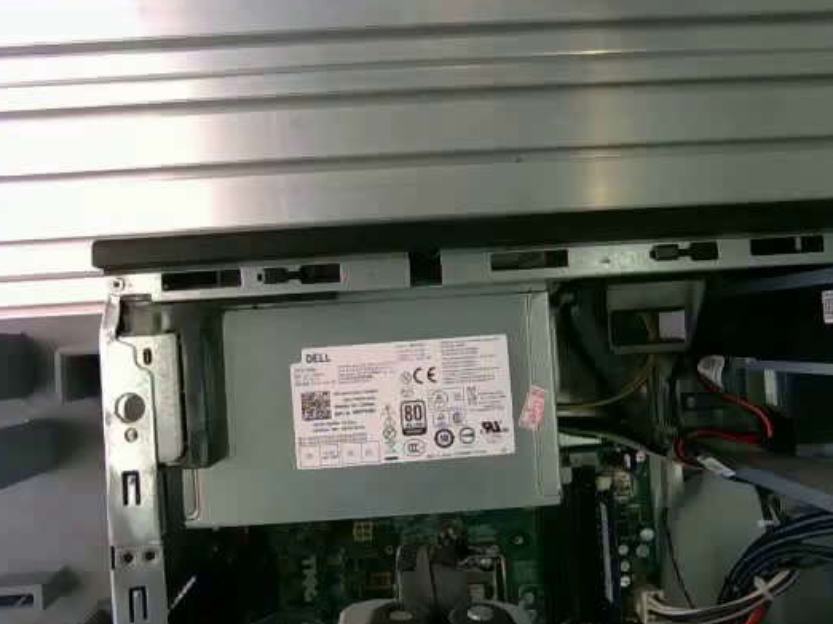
- Determine the physical width of the power supply.
- 0.078 metres
- What's the range from the camera to the power supply?
- 0.222 metres
- So how long's the power supply?
- 0.115 metres
